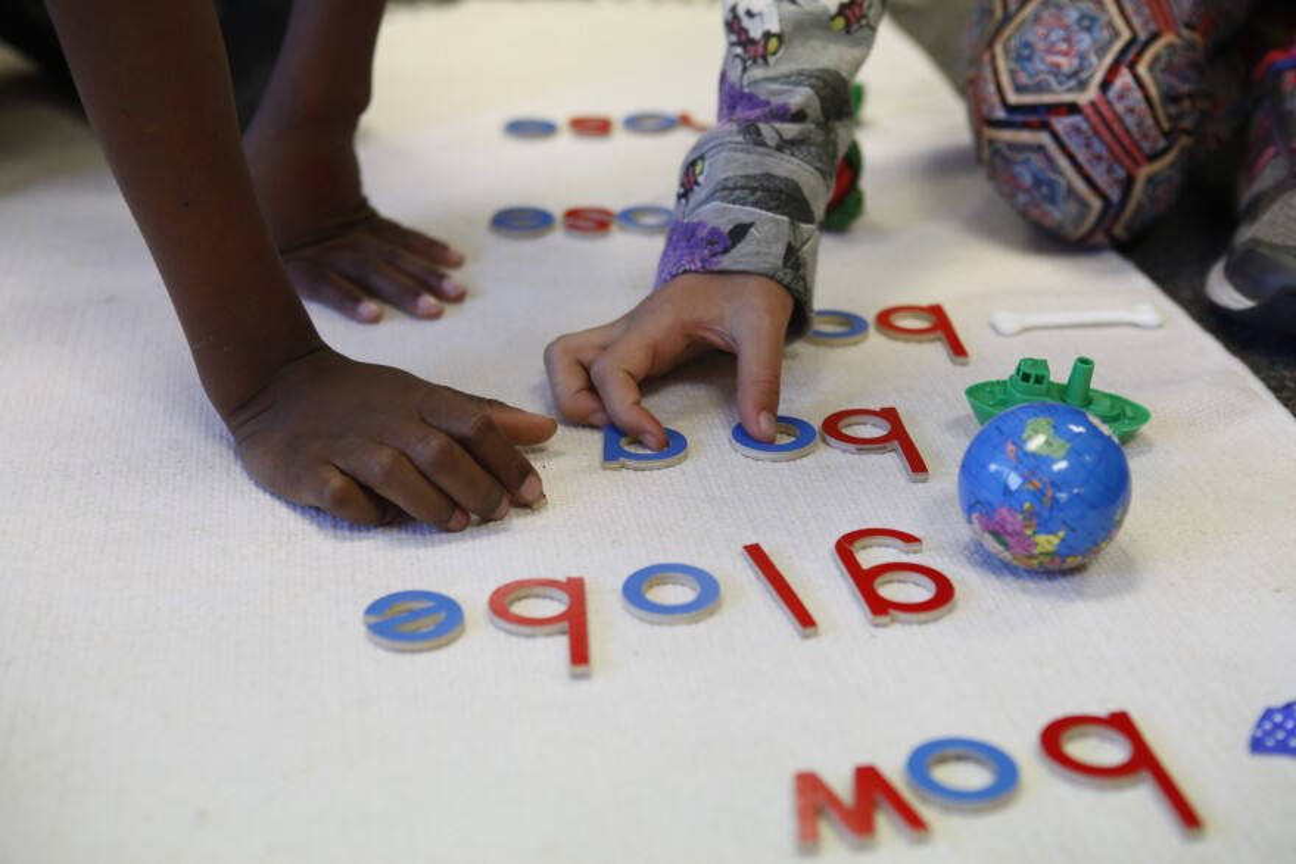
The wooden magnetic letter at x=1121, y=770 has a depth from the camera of 56 cm.
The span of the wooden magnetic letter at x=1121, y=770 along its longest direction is 5 cm.
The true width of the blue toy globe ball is 5 cm.
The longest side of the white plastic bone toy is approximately 6 cm.
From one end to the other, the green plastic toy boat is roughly 6 cm.
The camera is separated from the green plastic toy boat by 71 cm.
